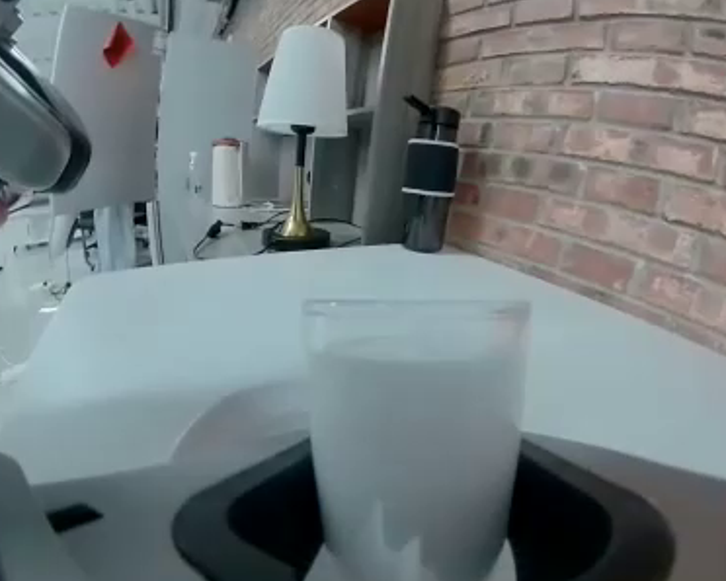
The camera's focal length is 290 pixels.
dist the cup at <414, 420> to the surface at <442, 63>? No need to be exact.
70 cm.
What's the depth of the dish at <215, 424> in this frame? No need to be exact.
15 cm.
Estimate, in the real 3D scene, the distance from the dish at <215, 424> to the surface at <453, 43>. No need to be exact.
71 cm.
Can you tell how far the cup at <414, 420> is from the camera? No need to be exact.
5 cm.
